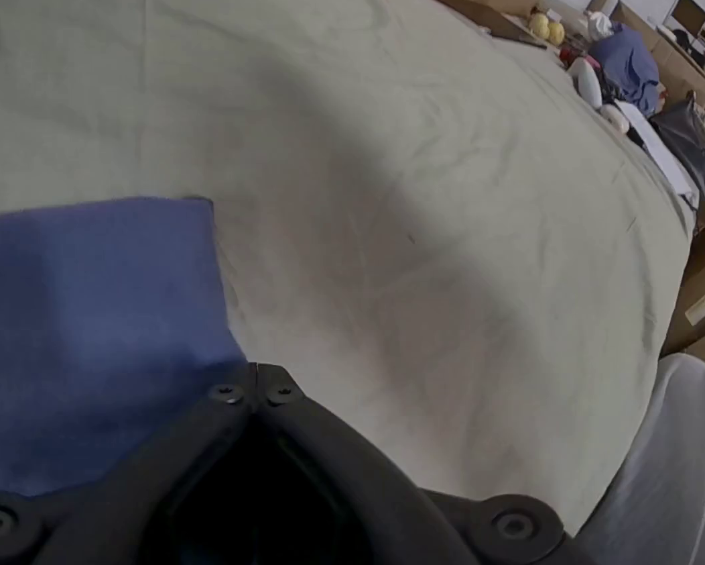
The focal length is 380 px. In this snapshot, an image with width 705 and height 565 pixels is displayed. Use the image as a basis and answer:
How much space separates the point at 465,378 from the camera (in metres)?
0.18

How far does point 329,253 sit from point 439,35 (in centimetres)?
38.4

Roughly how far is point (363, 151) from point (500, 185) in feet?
0.38

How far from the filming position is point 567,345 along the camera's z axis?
8.62 inches

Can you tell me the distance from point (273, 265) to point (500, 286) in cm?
13.3

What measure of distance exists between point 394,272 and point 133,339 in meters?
0.12

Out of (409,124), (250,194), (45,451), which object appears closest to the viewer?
(45,451)

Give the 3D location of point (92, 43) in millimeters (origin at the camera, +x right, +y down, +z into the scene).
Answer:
(-178, -164, 182)

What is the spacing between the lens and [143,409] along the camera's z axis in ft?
0.37

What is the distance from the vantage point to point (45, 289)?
10.8cm

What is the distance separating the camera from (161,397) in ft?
0.38

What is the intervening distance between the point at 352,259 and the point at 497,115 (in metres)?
0.26

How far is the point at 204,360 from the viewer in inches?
5.11

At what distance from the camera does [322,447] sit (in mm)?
77

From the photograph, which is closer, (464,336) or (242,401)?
(242,401)

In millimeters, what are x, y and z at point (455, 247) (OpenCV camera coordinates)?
(60, -18, 218)

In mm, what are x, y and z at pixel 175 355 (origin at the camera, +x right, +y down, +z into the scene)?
(-61, 28, 125)

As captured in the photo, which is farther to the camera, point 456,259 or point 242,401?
point 456,259

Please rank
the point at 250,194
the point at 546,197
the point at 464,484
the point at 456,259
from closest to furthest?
the point at 464,484 → the point at 250,194 → the point at 456,259 → the point at 546,197

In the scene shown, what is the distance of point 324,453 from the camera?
0.247 feet

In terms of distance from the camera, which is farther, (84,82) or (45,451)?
(84,82)

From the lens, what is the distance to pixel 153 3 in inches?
9.13
